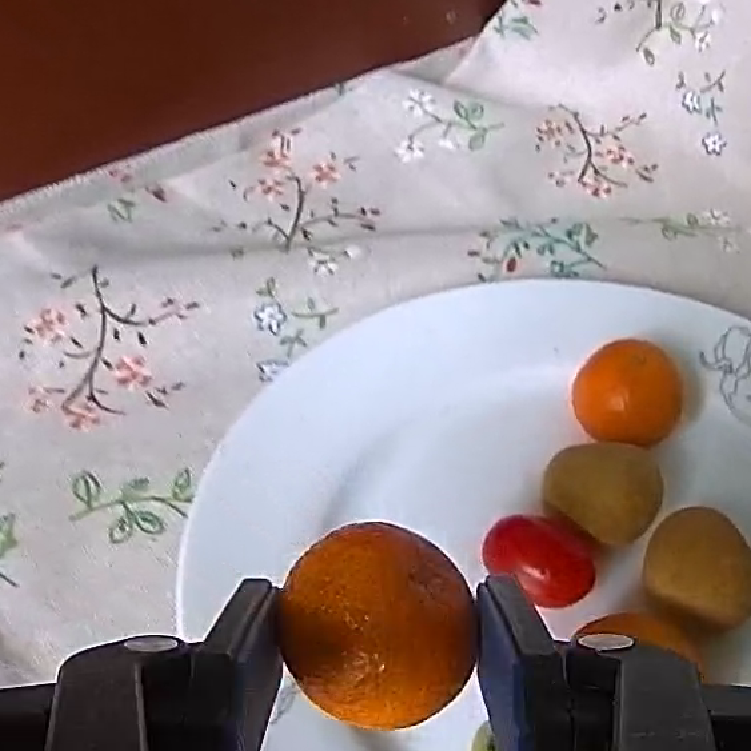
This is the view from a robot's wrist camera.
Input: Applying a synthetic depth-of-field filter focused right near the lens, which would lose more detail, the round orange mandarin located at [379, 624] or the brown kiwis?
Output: the brown kiwis
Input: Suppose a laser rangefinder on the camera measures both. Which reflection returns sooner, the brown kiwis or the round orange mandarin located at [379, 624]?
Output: the round orange mandarin
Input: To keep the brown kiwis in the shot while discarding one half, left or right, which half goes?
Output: left
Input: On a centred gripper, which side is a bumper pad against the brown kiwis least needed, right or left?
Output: left
